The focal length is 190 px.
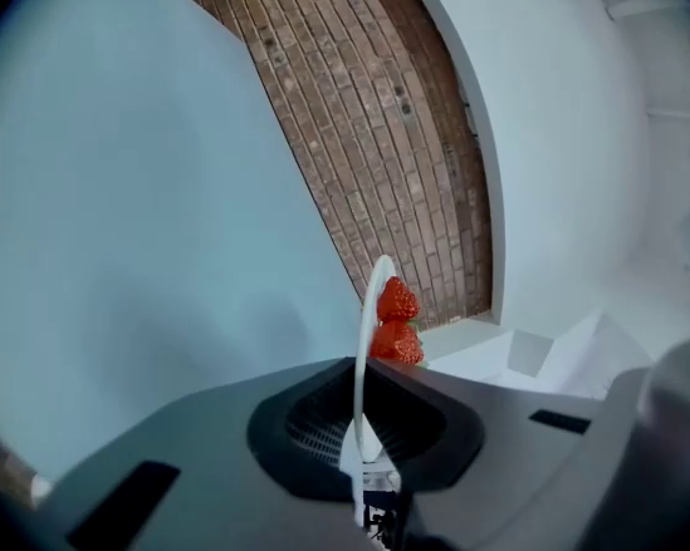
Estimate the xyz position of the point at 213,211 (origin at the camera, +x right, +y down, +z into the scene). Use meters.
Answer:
(-0.177, -0.084, 0.220)

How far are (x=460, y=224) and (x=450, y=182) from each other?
17.9 cm

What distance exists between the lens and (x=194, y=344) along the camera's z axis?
15.1cm

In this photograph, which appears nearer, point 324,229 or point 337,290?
point 337,290

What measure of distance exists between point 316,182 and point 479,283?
886mm

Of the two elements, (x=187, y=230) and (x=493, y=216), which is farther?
(x=493, y=216)

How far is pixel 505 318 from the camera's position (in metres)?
0.76

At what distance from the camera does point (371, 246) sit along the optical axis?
75.3 cm

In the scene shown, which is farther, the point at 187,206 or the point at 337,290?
the point at 337,290

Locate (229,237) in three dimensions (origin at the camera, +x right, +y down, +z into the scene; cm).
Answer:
(-16.0, -5.1, 24.0)

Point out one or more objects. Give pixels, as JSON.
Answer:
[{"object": "plate", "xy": [366, 328]}, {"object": "strawberries", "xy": [396, 313]}]

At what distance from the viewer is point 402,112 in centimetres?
49.8

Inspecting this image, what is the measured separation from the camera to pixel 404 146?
1.830 feet

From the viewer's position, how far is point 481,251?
2.417 feet

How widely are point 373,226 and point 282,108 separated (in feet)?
1.79

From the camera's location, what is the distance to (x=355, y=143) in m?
0.56

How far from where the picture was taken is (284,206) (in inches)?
17.01

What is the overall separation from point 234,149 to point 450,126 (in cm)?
68.5
